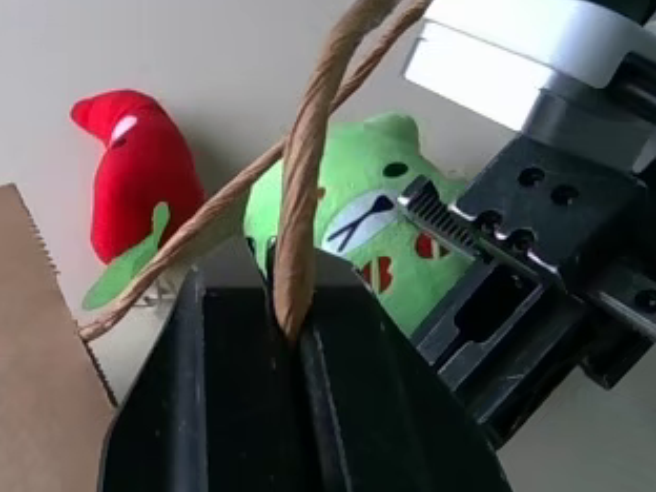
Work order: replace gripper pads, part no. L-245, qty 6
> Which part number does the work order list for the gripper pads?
The part number listed is L-245.
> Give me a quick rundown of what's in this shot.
A black gripper is at a twisted brown cord handle next to a brown cardboard edge, with a red plush and a green plush on a pale surface behind it and another black and silver gripper at the right.
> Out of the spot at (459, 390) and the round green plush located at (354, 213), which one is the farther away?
round green plush located at (354, 213)
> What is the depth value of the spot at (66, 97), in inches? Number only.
14.4
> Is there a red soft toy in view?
Yes, there's a red plush toy on the left side.
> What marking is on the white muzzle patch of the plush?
Crossed black lines, like an X
